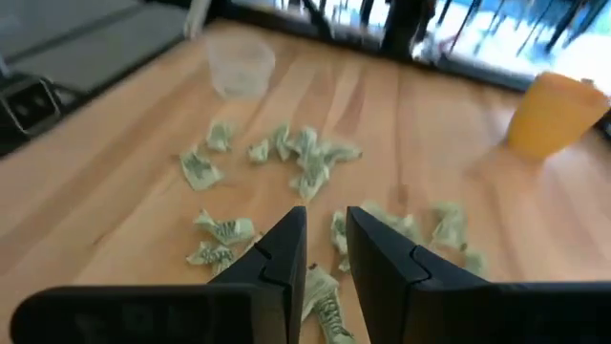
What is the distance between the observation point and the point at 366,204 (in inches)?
11.71

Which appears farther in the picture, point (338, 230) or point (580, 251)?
point (580, 251)

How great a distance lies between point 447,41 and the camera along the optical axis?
655 millimetres

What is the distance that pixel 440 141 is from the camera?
42.8 centimetres

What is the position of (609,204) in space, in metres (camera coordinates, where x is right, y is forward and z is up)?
(0.380, 0.382, -0.044)

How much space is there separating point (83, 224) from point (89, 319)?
0.27m

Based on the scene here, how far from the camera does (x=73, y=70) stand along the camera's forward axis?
1.360 ft

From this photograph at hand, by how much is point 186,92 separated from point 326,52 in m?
0.29

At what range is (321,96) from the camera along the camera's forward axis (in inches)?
18.40

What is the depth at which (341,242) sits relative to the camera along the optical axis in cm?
26.5

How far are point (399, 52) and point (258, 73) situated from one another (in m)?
0.32

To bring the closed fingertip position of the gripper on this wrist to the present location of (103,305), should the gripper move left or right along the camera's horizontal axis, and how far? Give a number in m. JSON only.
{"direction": "left", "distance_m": 0.033}

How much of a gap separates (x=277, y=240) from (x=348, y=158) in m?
0.29

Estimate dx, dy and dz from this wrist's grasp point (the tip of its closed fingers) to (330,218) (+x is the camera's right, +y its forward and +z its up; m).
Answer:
(0.016, 0.188, -0.028)

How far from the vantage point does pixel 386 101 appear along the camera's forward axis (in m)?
0.49

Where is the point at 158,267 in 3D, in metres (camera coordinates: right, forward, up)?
(-0.110, 0.235, -0.074)

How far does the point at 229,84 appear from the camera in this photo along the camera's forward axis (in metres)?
0.42

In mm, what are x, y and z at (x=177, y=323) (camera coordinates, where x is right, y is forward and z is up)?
(-14, 35, -17)

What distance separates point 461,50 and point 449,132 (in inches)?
12.16

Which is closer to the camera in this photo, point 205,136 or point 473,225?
point 473,225

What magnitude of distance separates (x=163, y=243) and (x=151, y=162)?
3.92 inches

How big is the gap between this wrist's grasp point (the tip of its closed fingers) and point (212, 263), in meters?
0.16

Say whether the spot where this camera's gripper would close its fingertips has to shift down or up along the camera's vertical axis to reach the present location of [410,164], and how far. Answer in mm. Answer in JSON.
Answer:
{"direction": "up", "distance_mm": 25}

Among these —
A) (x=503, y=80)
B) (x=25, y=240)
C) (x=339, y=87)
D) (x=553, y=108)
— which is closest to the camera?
(x=25, y=240)

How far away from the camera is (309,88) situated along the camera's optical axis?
479mm

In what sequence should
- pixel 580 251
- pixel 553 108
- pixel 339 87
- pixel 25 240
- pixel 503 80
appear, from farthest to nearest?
pixel 503 80
pixel 339 87
pixel 553 108
pixel 580 251
pixel 25 240

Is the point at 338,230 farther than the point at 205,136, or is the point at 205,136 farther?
the point at 205,136
